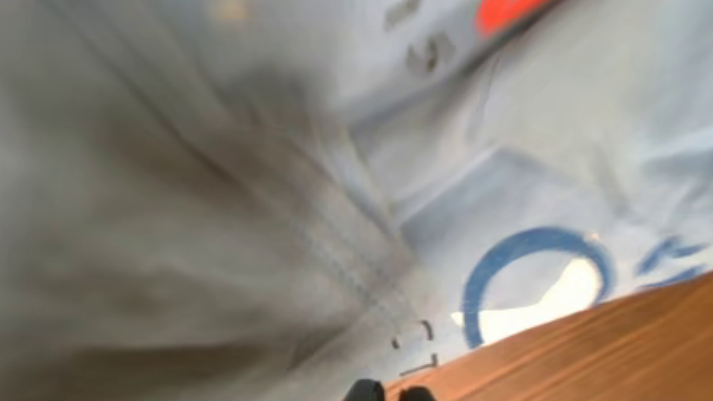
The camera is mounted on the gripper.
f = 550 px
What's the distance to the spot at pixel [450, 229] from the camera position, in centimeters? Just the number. 17.2
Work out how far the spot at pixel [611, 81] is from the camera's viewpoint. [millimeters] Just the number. 156
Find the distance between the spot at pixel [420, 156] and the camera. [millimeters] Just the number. 155
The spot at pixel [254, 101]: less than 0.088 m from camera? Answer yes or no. No.
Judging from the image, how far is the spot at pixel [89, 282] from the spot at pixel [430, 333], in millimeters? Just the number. 102
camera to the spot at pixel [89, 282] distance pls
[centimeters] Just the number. 15.2
